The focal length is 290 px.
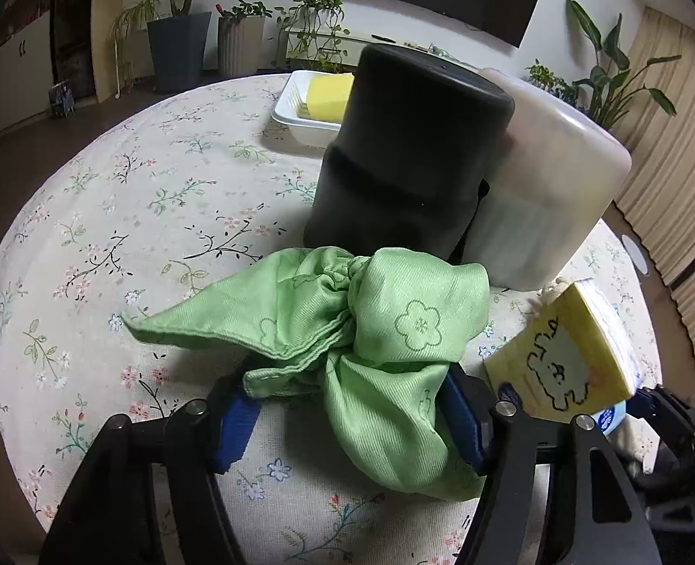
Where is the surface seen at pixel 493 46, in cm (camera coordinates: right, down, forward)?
(108.8, -174.6, 144.4)

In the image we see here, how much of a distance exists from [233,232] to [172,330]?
0.319 ft

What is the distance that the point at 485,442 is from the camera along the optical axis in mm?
65

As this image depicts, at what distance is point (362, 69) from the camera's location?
0.09m

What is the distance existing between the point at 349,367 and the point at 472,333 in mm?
44

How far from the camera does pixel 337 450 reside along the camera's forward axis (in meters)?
0.11

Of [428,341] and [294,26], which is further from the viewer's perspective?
[294,26]

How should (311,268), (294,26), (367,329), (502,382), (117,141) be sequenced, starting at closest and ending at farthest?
(367,329)
(311,268)
(502,382)
(117,141)
(294,26)

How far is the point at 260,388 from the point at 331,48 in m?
1.81

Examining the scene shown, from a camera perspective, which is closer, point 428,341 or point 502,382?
point 428,341

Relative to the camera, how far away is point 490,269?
6.76 inches

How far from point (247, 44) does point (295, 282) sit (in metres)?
1.80

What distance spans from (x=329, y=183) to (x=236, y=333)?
3.07 inches

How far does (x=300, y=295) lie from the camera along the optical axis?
0.10 metres

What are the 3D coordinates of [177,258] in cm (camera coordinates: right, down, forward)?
(-9.4, -1.3, 14.3)

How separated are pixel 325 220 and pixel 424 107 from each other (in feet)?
0.24

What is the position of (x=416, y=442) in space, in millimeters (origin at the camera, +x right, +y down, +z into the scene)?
(20, 47, 75)

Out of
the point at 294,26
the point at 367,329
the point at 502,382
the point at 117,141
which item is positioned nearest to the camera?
the point at 367,329

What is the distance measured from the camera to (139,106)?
1.19 metres

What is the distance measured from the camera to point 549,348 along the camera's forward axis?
97 millimetres

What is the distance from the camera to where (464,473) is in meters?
0.07

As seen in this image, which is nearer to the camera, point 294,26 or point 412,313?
point 412,313

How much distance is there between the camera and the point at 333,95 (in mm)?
250
